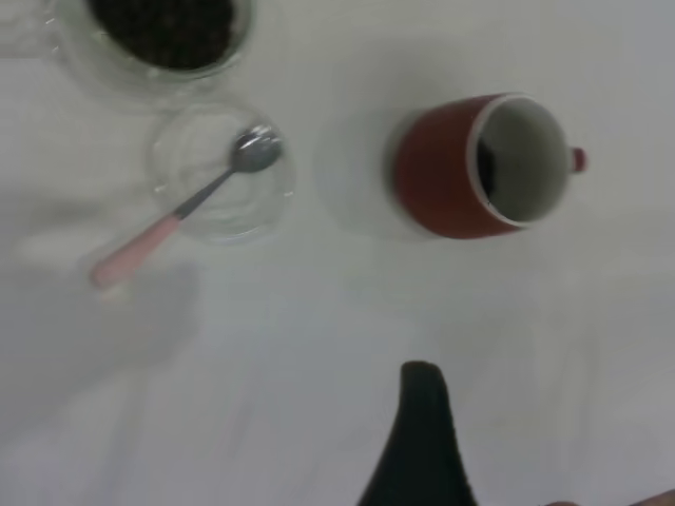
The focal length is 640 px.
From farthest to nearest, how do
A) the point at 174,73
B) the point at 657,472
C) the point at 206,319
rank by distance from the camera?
1. the point at 657,472
2. the point at 206,319
3. the point at 174,73

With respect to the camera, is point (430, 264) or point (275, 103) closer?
point (275, 103)

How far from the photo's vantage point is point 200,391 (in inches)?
15.77

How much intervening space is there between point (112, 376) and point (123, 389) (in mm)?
10

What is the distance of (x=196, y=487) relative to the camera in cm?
40.1

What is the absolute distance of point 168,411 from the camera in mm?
392

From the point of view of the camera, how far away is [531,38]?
1.680 ft

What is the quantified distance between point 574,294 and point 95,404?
37.1cm

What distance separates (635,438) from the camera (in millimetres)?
569

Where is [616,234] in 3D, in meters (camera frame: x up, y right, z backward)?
(0.022, 0.230, -0.553)

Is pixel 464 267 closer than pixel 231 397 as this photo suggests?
No

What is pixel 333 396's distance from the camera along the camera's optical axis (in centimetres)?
44.0

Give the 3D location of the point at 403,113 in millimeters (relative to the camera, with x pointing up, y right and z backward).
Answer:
(105, 42, -461)

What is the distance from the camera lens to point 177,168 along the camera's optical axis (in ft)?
1.286

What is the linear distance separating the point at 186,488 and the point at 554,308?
12.25 inches

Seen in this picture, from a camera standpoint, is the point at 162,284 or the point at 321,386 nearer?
the point at 162,284

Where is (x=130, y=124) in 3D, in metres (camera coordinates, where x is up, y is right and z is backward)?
(0.080, -0.125, -0.381)

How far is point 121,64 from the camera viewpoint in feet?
1.242

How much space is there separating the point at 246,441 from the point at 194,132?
197 millimetres

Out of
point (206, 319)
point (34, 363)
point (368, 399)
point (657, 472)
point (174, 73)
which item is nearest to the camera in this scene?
point (174, 73)

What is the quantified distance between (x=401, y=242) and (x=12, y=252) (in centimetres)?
24.5

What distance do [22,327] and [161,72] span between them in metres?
0.159

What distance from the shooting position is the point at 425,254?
1.539 feet
